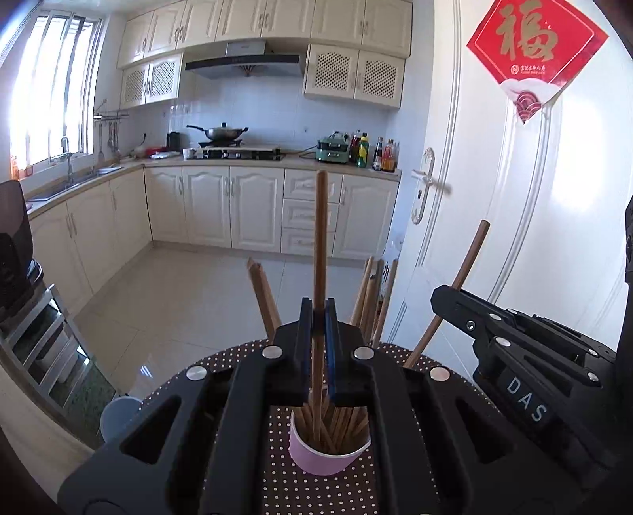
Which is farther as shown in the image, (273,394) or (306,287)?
(306,287)

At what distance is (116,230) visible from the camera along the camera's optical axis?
4.190 feet

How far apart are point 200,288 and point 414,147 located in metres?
1.68

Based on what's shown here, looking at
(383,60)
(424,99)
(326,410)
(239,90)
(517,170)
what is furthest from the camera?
(239,90)

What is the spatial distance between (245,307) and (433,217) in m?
1.17

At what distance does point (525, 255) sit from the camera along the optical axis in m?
0.34

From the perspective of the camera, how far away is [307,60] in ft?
4.69

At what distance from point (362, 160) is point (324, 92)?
1.959ft

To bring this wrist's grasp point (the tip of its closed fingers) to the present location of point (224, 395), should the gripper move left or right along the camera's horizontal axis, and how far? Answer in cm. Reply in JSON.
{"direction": "left", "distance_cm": 2.9}

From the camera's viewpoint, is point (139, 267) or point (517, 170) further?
point (139, 267)

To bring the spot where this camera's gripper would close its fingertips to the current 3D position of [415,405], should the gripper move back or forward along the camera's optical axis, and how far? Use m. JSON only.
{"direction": "back", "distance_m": 0.068}

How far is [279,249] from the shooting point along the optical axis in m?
1.86

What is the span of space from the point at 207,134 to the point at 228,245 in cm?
90.1

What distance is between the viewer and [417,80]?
4.108 feet

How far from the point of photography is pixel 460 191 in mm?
540

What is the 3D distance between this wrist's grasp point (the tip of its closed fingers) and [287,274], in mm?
1657

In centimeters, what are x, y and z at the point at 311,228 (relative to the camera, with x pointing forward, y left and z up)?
(178.2, 4.9, 11.9)

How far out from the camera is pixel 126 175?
129.8 centimetres

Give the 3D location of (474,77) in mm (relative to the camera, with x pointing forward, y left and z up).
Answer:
(410, -392, 423)

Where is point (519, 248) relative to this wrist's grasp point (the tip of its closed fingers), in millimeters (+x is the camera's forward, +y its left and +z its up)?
(225, -390, 27)

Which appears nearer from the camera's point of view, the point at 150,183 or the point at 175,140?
the point at 150,183

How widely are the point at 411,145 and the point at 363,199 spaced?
0.51 m

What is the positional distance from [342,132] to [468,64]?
5.292ft

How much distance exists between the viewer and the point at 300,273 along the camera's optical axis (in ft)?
5.87

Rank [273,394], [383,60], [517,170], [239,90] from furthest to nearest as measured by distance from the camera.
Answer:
1. [239,90]
2. [383,60]
3. [517,170]
4. [273,394]

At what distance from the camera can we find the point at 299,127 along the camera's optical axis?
6.284 feet

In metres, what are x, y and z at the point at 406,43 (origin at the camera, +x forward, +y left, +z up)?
(1.261, -0.651, 1.491)
